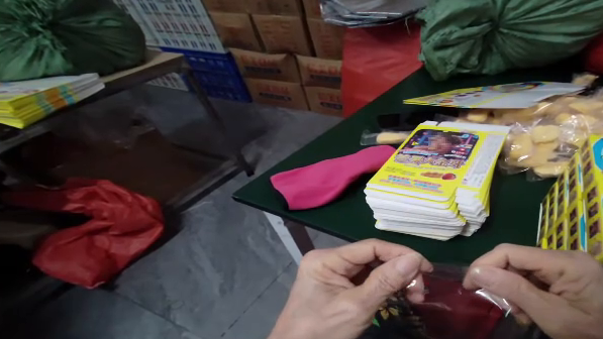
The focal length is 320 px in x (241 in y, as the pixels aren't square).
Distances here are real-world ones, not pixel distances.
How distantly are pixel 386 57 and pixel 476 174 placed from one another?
1.185 meters

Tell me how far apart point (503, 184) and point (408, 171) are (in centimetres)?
19.2

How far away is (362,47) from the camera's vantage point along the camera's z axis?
143.2cm

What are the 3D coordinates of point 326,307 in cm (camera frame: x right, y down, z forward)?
(1.2, 10.1, 16.6)

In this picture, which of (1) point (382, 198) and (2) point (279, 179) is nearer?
(1) point (382, 198)

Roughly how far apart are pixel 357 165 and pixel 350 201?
0.316ft

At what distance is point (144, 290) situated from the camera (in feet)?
4.404

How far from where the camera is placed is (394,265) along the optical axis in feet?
0.586

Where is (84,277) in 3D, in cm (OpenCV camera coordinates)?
(-79.5, 54.1, 131.4)

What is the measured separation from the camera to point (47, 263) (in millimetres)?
1363

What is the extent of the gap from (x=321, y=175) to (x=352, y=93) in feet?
3.947

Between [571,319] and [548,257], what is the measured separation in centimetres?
4.2

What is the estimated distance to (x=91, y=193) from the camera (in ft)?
4.513

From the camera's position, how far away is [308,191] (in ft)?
1.547

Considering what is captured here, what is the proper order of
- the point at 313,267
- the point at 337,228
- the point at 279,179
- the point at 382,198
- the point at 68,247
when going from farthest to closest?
the point at 68,247
the point at 279,179
the point at 337,228
the point at 382,198
the point at 313,267

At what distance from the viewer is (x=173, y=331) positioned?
3.757ft

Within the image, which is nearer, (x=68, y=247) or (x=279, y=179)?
(x=279, y=179)

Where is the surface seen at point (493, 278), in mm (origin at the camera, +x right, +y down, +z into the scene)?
(110, 83, 159)

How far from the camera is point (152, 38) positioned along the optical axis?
2619 millimetres

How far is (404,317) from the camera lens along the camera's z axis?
0.487 meters

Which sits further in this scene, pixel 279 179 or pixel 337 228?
pixel 279 179

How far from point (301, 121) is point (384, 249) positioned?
1851 millimetres

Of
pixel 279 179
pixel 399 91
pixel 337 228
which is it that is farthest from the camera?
pixel 399 91
